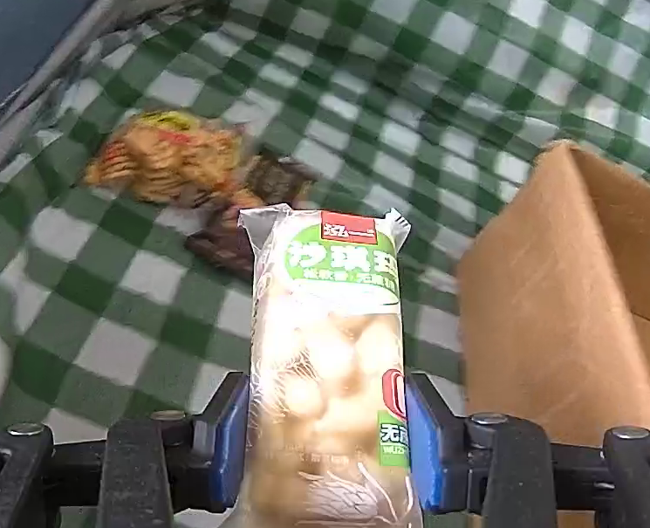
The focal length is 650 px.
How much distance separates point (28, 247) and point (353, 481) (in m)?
0.240

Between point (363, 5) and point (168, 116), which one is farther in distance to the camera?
point (363, 5)

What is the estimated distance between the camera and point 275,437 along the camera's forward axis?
0.460 ft

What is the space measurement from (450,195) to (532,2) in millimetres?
213

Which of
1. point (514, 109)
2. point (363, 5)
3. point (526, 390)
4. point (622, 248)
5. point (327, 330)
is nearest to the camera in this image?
point (327, 330)

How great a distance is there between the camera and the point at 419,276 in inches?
17.96

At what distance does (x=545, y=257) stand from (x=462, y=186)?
21.7cm

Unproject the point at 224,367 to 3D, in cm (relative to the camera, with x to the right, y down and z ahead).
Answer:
(-5.1, 5.3, 32.7)

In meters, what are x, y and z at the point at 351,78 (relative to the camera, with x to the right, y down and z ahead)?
(0.025, -0.182, 0.619)

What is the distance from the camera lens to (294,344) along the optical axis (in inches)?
6.06

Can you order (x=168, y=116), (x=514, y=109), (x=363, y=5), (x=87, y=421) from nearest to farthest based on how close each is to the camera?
(x=87, y=421), (x=168, y=116), (x=363, y=5), (x=514, y=109)

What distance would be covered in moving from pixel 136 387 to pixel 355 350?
17.3cm

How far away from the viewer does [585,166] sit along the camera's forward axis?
16.20 inches

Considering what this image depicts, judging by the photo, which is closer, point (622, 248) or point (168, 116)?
point (168, 116)

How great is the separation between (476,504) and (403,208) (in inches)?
15.79

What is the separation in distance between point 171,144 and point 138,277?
8.0 centimetres

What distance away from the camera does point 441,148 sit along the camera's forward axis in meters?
0.608

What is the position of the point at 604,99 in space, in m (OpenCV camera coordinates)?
(0.287, -0.167, 0.609)

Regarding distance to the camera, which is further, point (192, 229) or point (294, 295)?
point (192, 229)

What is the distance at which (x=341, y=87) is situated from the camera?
23.71 inches

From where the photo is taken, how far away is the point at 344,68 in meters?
0.616

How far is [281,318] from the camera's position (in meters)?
0.158

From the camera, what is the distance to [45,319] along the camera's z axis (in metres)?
0.295
